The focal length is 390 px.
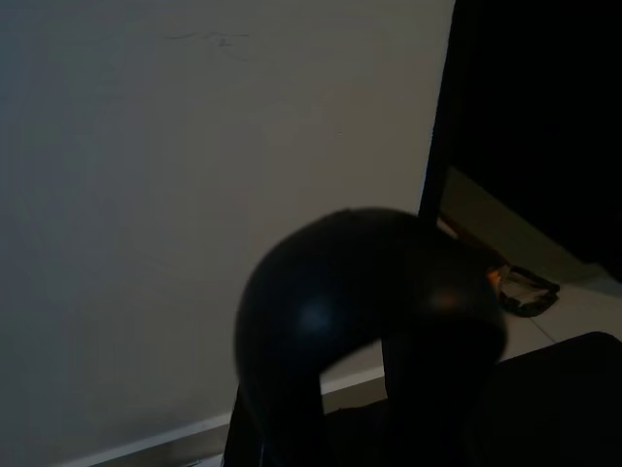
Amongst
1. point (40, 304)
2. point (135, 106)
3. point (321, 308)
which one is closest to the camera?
point (321, 308)

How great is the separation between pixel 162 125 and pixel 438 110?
1.065 ft

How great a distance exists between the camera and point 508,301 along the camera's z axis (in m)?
0.971

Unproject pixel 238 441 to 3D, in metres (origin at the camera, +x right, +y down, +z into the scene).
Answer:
(-0.012, 0.037, 0.068)

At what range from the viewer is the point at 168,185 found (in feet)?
1.447

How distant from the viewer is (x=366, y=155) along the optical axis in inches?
19.67

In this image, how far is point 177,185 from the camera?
445 mm

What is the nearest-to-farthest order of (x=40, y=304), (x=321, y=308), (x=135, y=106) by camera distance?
(x=321, y=308) → (x=135, y=106) → (x=40, y=304)

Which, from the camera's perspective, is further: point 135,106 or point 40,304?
point 40,304

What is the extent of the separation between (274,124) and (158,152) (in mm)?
128

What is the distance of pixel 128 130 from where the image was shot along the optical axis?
39.6 centimetres

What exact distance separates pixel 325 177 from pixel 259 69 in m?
0.154

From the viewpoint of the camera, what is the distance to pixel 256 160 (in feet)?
1.502

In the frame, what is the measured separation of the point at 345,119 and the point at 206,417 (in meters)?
0.546

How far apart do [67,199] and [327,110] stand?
0.973ft

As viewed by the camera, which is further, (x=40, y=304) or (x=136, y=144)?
(x=40, y=304)

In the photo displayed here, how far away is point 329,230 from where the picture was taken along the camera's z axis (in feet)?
0.211

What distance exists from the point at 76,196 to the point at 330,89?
11.69 inches

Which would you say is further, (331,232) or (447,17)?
(447,17)

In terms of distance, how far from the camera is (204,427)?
0.675 meters

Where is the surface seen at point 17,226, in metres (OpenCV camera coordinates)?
(-0.307, -0.003, 0.410)

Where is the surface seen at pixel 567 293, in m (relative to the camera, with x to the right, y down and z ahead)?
(0.671, 0.169, 1.021)

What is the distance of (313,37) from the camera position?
403 millimetres
